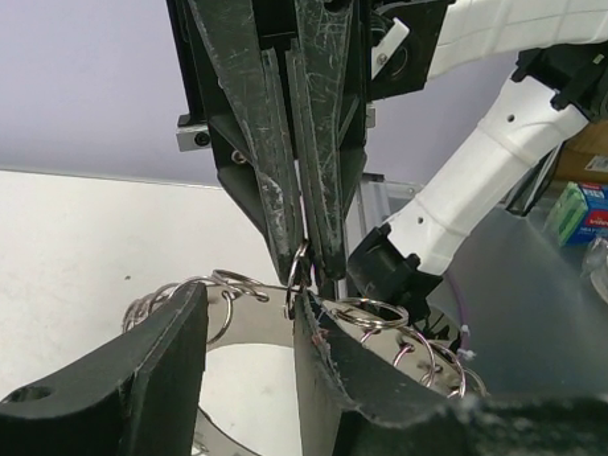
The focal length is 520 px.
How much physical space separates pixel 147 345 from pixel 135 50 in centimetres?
68.2

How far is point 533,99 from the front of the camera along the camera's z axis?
45.1 cm

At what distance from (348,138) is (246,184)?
0.131 feet

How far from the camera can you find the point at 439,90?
0.747 m

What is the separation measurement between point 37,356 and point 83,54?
40.6cm

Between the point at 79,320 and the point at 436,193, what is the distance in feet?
1.370

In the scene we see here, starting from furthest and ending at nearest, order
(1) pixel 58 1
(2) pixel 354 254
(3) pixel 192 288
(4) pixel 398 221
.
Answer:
(1) pixel 58 1 → (2) pixel 354 254 → (4) pixel 398 221 → (3) pixel 192 288

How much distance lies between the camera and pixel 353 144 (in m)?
0.190

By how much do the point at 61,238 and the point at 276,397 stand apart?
14.11 inches

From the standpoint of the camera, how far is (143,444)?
0.074 meters

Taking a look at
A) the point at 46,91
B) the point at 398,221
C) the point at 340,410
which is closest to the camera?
the point at 340,410

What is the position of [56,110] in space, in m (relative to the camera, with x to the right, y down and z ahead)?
(-0.369, -0.175, 0.749)

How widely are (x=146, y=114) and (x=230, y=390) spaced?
1.412 feet

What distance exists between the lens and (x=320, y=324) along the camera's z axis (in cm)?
11.1

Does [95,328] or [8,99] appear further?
[8,99]

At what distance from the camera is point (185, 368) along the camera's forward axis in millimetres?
110

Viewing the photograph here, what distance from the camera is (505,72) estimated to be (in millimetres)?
729

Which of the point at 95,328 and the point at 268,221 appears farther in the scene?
the point at 95,328

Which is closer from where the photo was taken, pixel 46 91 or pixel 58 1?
pixel 58 1

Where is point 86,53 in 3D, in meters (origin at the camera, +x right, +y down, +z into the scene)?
(-0.297, -0.238, 0.691)

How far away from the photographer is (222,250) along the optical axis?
27.37 inches

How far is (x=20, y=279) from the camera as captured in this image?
613 millimetres

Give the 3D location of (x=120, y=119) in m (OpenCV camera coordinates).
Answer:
(-0.274, -0.162, 0.763)
